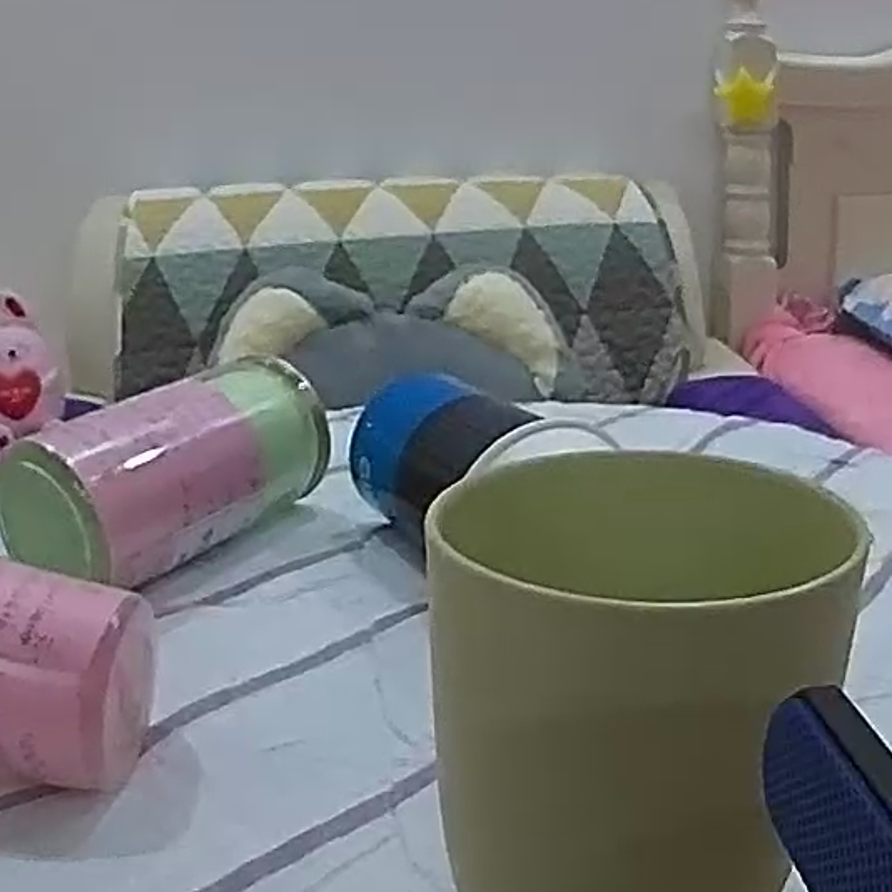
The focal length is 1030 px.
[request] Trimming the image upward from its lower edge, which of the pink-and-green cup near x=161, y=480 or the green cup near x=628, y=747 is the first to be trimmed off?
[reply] the green cup
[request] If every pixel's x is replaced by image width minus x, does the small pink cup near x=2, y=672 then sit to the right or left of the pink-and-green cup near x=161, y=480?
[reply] right
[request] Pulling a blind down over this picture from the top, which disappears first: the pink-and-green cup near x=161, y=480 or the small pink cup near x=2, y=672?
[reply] the pink-and-green cup
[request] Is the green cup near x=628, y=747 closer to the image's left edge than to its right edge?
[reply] no
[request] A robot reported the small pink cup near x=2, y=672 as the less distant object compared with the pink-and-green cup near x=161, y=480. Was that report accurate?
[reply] yes
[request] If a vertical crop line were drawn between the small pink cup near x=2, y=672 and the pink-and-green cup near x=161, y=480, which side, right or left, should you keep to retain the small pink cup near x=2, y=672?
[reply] left
